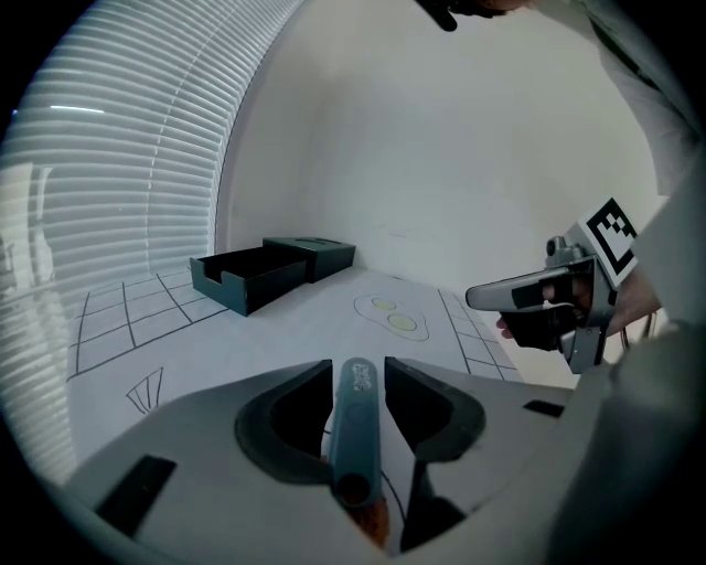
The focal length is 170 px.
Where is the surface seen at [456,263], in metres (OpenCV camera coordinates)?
(0.291, -0.053, 0.430)

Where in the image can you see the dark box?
(265,272)

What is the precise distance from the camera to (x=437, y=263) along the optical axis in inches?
17.63

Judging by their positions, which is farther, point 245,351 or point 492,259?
point 492,259

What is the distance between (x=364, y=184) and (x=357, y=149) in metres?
0.125

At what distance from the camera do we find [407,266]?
0.477m

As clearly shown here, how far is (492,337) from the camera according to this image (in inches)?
9.14

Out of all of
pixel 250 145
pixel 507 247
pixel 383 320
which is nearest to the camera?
pixel 383 320

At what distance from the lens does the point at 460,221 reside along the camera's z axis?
403mm

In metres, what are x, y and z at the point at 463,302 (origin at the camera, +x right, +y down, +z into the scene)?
(0.286, 0.055, 0.386)

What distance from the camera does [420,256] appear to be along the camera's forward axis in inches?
18.05

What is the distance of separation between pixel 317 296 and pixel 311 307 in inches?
1.53

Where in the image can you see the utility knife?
[356, 425]

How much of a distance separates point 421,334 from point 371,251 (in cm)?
33.5

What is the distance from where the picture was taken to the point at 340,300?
26.9 cm

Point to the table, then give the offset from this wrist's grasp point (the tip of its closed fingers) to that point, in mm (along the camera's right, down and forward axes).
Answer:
(276, 338), offset (-87, 4, 45)

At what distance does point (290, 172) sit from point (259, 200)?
0.149 metres

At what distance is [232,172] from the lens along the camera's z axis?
0.292 metres

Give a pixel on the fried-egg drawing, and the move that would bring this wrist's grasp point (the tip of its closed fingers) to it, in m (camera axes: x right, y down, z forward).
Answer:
(394, 313), offset (0.057, -0.001, 0.152)

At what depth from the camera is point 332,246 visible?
1.289 feet
